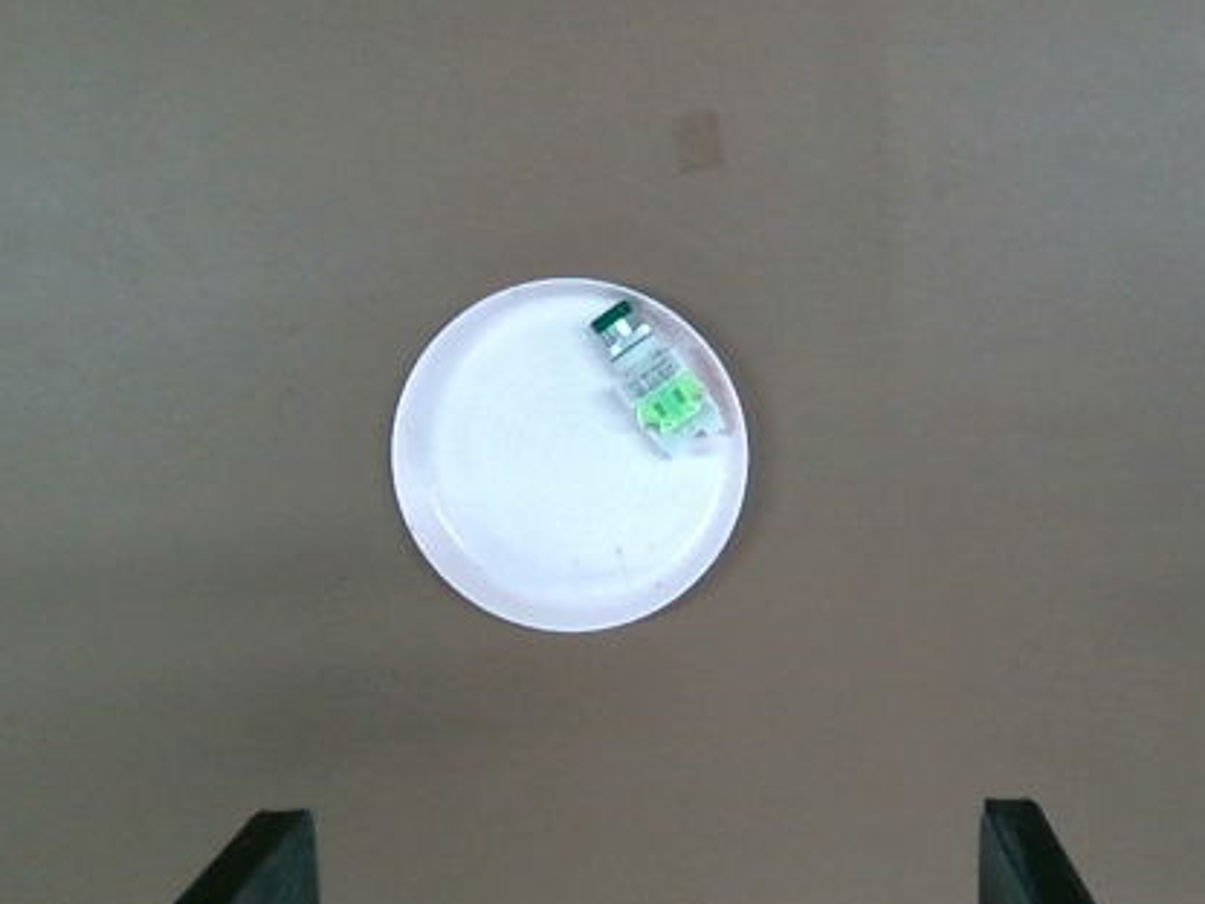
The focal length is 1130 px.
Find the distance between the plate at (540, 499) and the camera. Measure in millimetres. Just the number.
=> 599
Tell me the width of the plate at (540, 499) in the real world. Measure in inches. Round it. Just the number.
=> 7
